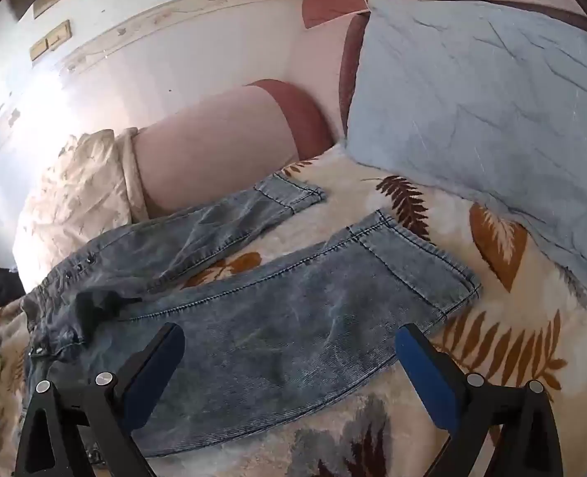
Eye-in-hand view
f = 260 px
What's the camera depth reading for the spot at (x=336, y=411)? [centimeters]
14.2 cm
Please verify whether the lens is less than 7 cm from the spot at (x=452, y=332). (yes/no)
no
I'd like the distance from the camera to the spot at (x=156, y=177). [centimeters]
45.1 cm
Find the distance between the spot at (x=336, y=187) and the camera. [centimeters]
39.1 cm
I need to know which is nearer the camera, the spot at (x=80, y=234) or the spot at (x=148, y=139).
the spot at (x=80, y=234)
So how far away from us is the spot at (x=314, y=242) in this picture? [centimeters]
29.8 cm
